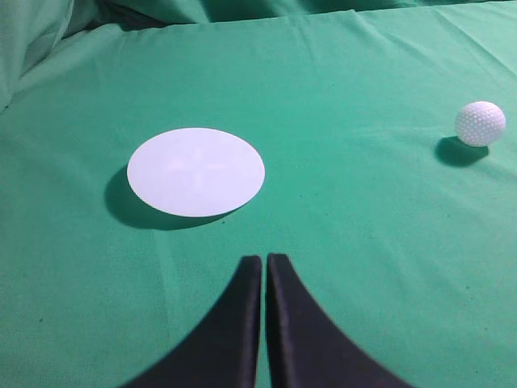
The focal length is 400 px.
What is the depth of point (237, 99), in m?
0.373
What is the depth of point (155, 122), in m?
0.347
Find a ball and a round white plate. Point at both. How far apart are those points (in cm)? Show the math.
Ball: at (480, 121), depth ~ 29.5 cm
Round white plate: at (189, 171), depth ~ 28.6 cm
Difference across the image ~ 21.6 cm
Depth difference = 29.5 - 28.6 = 0.9 cm
Straight-line distance = sqrt(difference across the image**2 + depth difference**2) = sqrt(21.6**2 + 0.9**2) = 21.6 cm
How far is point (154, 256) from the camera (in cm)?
23.3
